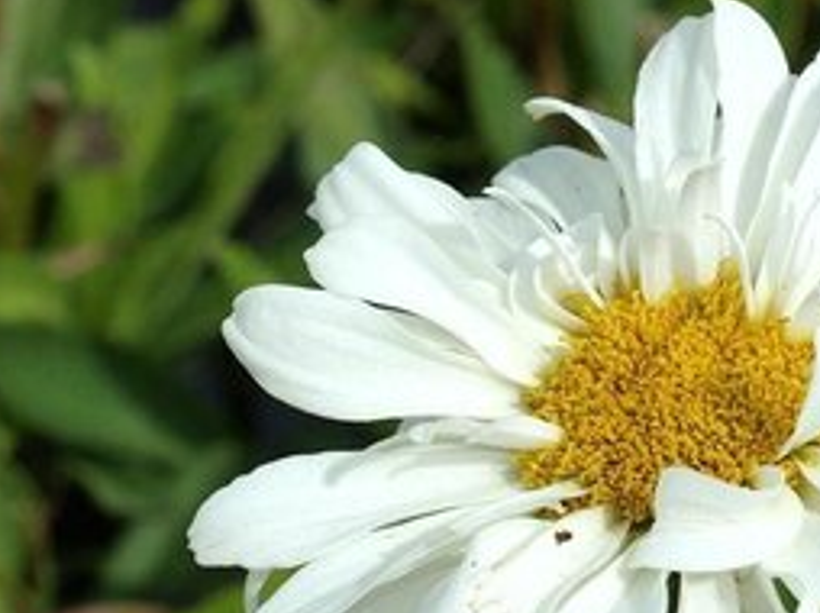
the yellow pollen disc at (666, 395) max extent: 2.3 cm.
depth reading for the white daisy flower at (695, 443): 24.9 cm.
